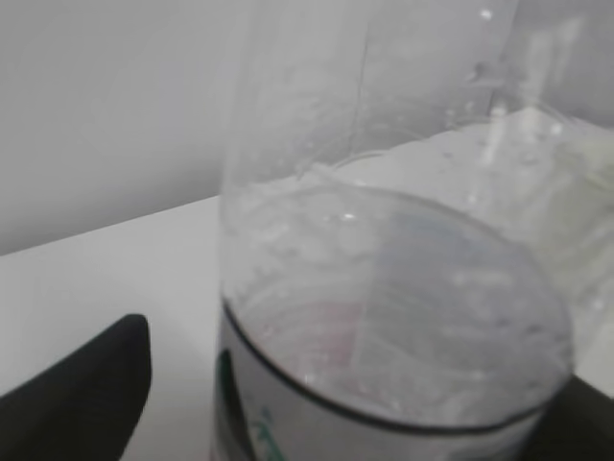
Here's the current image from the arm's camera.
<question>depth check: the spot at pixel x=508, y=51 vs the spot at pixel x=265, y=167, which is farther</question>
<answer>spot at pixel x=508, y=51</answer>
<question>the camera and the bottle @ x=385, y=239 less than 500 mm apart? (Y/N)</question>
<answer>Y.</answer>
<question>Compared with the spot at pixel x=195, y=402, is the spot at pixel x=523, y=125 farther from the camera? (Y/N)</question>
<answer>Y.</answer>
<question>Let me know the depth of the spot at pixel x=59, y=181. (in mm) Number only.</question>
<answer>314</answer>
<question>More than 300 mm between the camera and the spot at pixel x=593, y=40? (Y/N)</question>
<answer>Y.</answer>
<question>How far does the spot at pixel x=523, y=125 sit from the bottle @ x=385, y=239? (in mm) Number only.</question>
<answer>423</answer>
